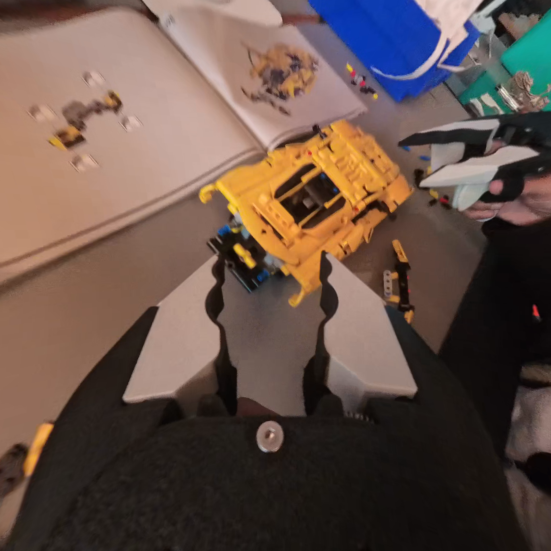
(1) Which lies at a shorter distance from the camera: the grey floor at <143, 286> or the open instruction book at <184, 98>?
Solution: the grey floor
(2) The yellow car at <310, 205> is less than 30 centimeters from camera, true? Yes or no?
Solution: yes
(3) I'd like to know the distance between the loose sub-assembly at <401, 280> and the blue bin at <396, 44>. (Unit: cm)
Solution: 43.1 centimeters
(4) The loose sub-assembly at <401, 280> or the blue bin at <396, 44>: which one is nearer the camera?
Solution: the loose sub-assembly
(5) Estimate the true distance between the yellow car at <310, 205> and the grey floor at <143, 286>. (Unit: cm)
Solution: 14.5 centimeters
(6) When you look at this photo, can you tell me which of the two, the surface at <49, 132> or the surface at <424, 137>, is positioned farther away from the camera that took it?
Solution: the surface at <424, 137>
